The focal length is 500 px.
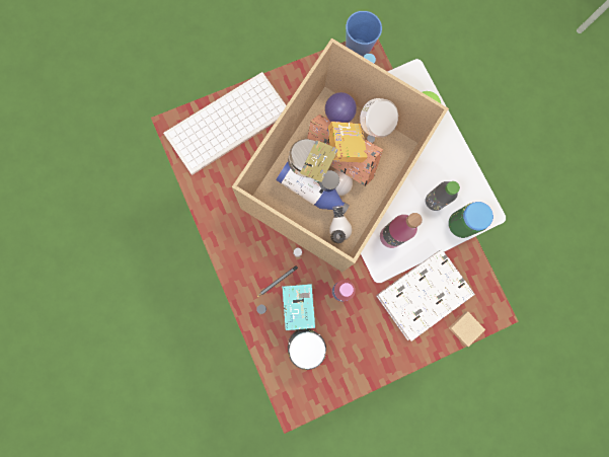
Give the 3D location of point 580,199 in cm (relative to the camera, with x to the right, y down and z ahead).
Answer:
(125.6, -13.3, 225.1)

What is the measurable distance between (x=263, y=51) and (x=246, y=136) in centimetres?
119.4

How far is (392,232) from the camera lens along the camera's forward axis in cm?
111.5

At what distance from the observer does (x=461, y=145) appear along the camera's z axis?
1303 mm

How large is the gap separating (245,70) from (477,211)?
1490mm

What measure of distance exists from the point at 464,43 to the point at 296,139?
147.7cm

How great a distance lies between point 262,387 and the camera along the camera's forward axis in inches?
80.98

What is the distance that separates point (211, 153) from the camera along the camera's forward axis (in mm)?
1255

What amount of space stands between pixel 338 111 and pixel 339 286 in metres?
0.399

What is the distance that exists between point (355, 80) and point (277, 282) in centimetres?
52.2

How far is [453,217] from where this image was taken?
122.6 cm

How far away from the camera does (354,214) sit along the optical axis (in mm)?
1257

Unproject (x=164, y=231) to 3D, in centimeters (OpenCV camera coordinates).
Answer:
(-60.5, 1.4, 215.0)

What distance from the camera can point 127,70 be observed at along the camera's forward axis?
2266 millimetres

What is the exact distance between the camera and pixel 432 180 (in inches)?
50.51

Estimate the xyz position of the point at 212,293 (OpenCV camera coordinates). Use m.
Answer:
(-0.393, 0.277, 2.114)

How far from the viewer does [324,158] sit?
3.563 feet

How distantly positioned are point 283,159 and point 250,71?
3.835 feet
